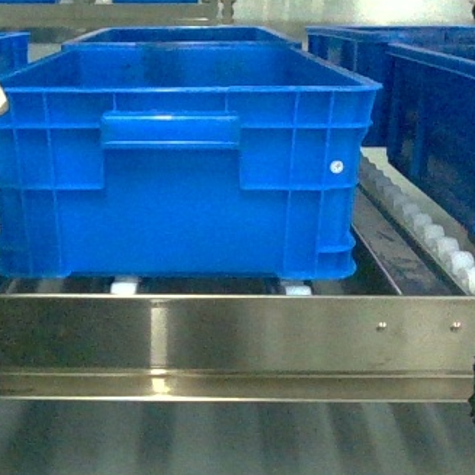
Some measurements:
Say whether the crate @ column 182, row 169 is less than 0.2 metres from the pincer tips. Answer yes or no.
no
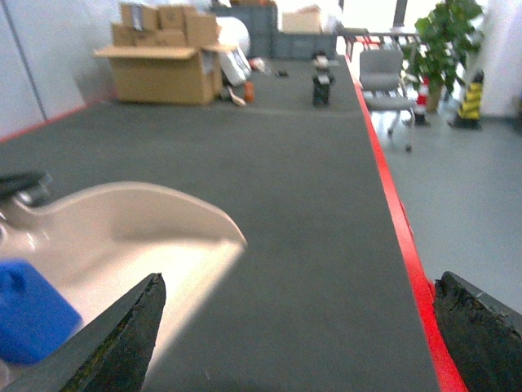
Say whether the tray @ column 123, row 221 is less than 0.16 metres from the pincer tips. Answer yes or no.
no
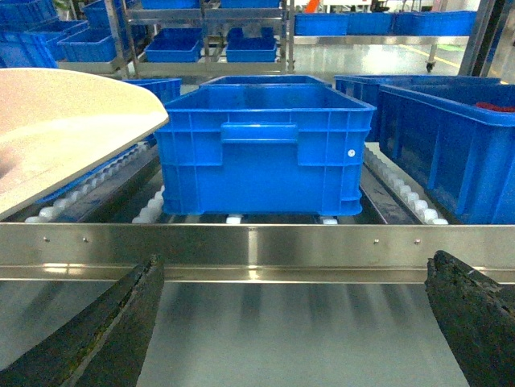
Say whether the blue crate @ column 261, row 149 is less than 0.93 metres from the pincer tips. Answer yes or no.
yes
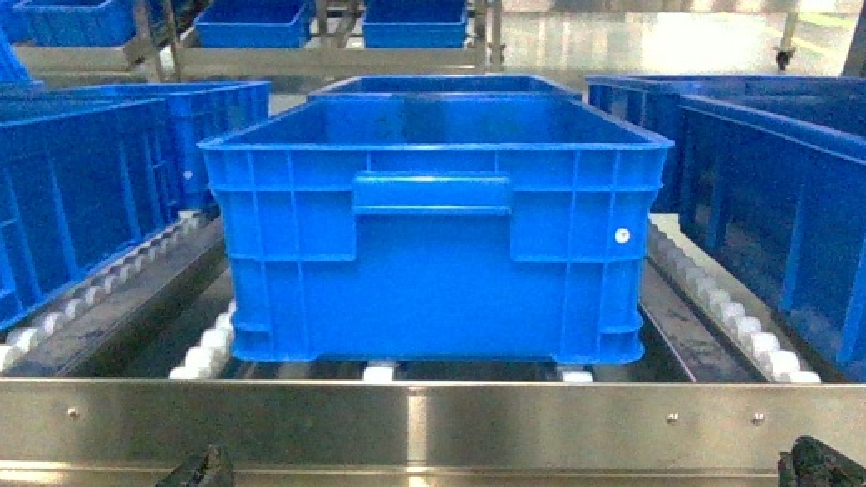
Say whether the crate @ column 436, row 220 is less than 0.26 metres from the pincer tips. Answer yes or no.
no
